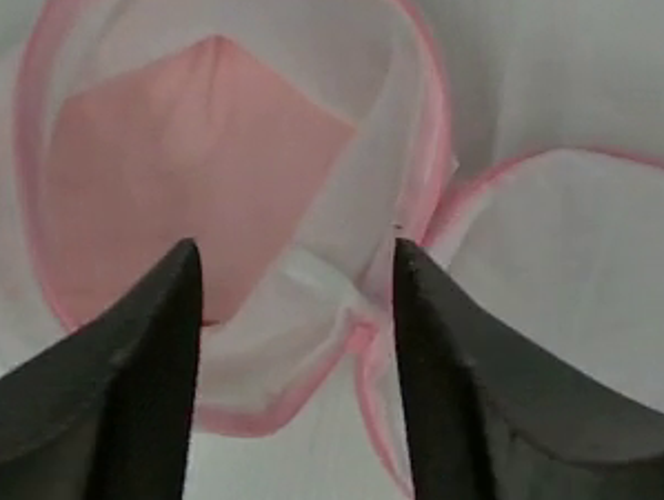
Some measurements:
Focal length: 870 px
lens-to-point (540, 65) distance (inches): 13.1
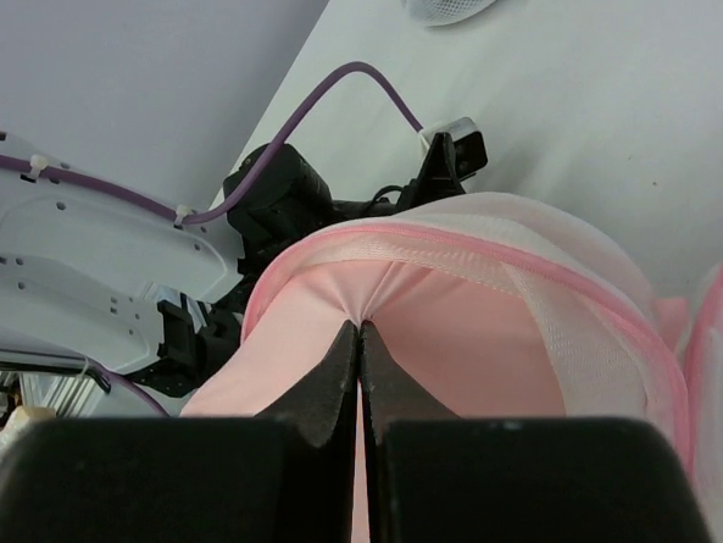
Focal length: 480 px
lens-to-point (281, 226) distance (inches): 14.0
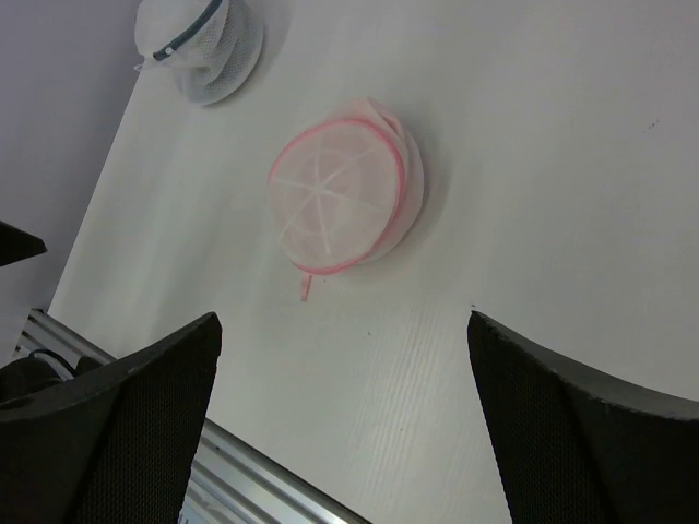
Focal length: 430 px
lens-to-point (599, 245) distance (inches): 14.3
